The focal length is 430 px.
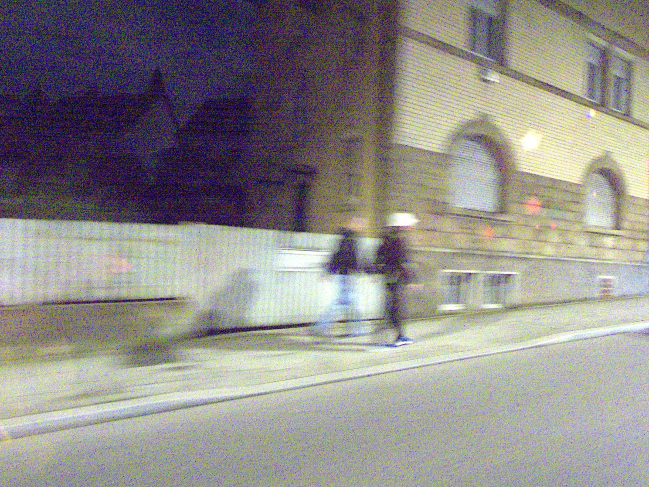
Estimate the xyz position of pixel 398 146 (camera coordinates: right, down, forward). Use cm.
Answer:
(135, -169, 775)

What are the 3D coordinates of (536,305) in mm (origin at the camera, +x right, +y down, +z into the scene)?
(4550, 1281, 9080)

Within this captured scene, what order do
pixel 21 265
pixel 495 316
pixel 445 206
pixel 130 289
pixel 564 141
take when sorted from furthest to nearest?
pixel 564 141 > pixel 445 206 > pixel 495 316 > pixel 130 289 > pixel 21 265

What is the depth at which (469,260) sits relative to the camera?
28.2 ft

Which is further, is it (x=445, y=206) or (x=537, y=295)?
(x=537, y=295)

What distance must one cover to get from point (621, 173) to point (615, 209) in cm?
97

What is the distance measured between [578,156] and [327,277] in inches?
324

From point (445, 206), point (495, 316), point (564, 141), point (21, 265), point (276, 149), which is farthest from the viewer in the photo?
point (276, 149)

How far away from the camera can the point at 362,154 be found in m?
8.63

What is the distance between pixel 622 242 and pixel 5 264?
44.4 ft

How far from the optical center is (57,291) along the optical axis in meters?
5.37

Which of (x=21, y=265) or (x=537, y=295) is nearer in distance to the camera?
(x=21, y=265)

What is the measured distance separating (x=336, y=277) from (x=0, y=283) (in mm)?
3959

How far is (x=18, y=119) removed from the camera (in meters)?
31.1

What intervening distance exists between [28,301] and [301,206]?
7.07m

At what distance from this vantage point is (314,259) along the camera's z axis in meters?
6.19

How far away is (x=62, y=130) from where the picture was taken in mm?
37579

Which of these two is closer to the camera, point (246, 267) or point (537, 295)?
point (246, 267)

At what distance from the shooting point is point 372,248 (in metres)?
5.49

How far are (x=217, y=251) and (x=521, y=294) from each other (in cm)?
678

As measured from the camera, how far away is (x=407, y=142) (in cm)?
785

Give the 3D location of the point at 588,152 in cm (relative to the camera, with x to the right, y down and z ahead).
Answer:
(676, -223, 1078)

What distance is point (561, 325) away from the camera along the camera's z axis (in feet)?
22.8
